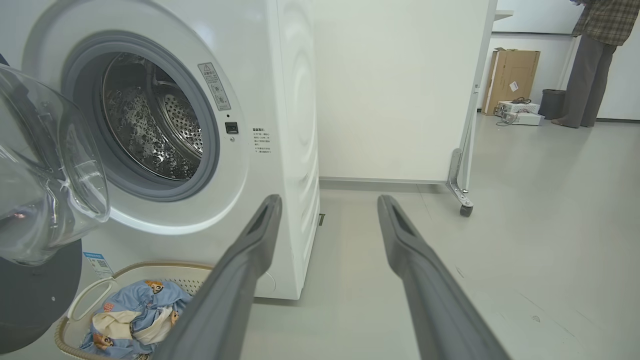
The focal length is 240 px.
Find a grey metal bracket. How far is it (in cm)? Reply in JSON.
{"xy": [456, 158], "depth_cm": 101.5}
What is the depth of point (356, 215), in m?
1.01
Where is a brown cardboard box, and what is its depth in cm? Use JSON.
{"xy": [514, 63], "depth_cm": 230.3}
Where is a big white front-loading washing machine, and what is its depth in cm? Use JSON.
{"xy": [183, 74], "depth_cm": 40.4}
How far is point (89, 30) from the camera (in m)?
0.38
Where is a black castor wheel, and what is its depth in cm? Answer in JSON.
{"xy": [465, 210], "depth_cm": 95.2}
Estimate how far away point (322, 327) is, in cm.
58.4
